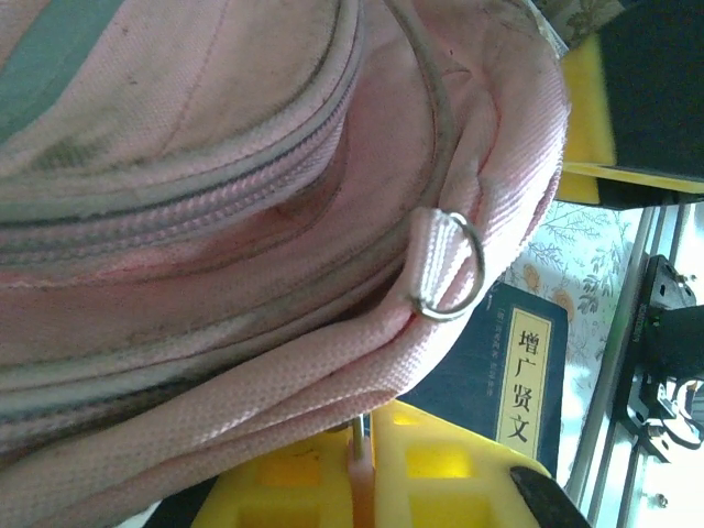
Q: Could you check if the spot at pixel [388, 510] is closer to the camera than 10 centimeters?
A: Yes
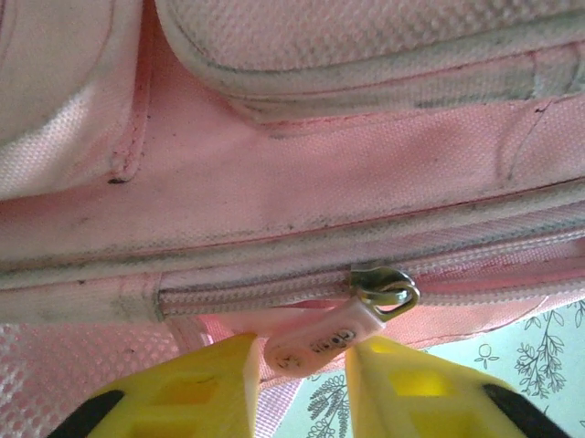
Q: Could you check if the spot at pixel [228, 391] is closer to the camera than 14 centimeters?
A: Yes
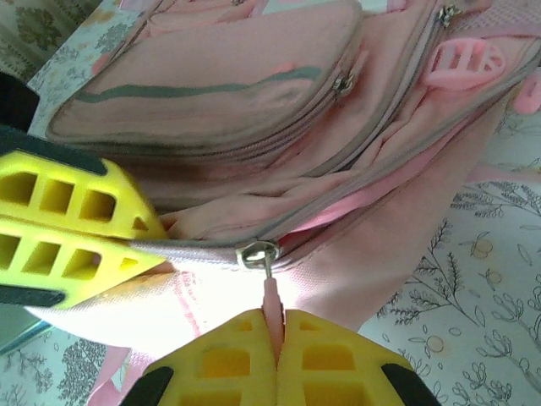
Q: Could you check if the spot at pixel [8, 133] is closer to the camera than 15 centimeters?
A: Yes
